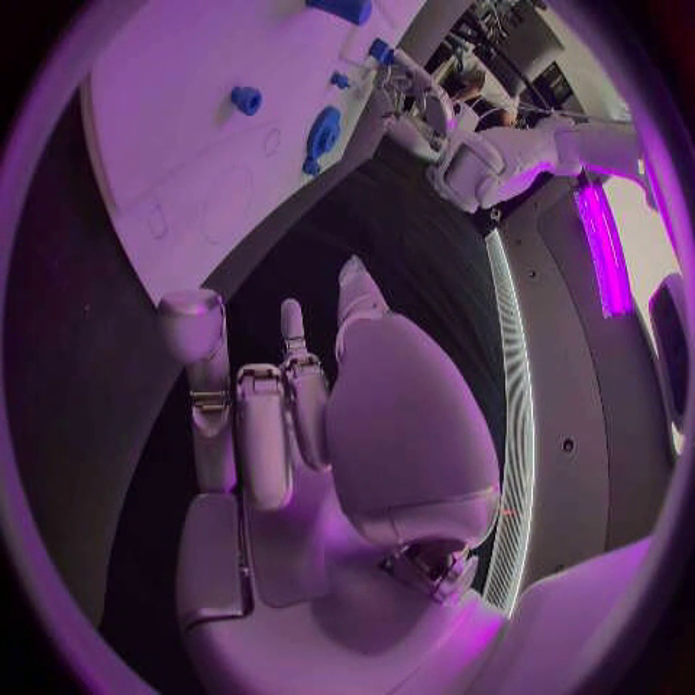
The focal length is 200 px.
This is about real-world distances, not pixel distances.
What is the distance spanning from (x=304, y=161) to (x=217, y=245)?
0.466ft

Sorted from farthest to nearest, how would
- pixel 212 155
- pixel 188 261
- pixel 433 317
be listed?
pixel 433 317 > pixel 188 261 > pixel 212 155

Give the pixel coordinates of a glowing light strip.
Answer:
(600, 238)

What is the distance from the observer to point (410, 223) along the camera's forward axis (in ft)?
4.100

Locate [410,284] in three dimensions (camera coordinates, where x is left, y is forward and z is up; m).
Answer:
(-0.387, 1.063, 0.281)

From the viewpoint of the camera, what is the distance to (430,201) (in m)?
1.531

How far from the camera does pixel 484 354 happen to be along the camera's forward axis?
4.134 feet

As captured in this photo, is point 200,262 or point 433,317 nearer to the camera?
point 200,262

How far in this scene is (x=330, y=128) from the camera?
7.01 inches

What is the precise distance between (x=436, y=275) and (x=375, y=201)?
56.6cm

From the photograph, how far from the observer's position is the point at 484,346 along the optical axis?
4.225 feet

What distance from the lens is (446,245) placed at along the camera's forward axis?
1.405 meters

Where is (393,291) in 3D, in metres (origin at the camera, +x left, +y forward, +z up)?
(-0.262, 0.986, 0.226)

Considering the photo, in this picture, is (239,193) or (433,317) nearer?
(239,193)

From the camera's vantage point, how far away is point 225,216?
0.450 feet

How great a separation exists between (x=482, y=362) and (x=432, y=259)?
707 mm

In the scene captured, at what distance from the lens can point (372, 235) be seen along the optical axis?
1040mm

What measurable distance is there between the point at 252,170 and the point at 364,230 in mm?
991
